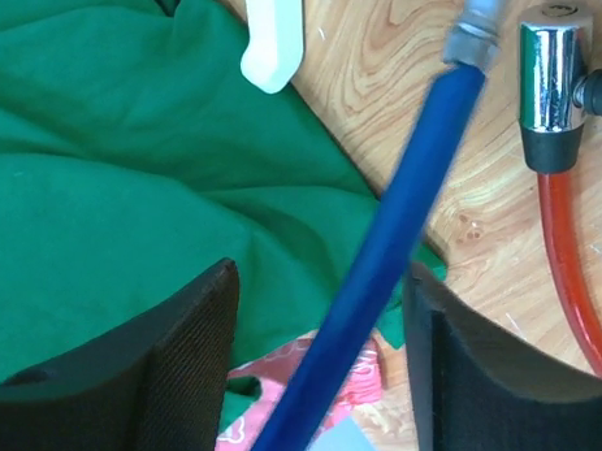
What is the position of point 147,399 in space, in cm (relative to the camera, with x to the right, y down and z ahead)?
(-2.1, 2.4, 8.1)

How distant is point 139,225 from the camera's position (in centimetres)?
33.2

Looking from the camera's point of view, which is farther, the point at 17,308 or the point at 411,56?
the point at 17,308

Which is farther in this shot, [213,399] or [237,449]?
[237,449]

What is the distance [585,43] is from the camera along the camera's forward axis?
17.6 cm

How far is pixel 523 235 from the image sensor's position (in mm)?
267

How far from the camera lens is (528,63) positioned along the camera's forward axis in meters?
0.18

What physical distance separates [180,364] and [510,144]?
0.642 ft

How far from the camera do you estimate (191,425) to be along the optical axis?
0.10 m

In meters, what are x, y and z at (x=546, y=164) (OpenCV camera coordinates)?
(0.094, -0.023, 0.205)

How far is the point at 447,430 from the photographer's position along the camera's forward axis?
0.280ft

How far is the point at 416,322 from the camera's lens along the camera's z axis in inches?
4.70

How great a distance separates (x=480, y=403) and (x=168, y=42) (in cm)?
35.7

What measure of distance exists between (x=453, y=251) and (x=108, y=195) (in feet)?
0.67

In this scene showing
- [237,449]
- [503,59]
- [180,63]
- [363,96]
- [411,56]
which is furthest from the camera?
[237,449]

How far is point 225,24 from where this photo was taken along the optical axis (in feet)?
1.19

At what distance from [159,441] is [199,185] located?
26.4 centimetres

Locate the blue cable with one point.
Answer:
(384, 234)
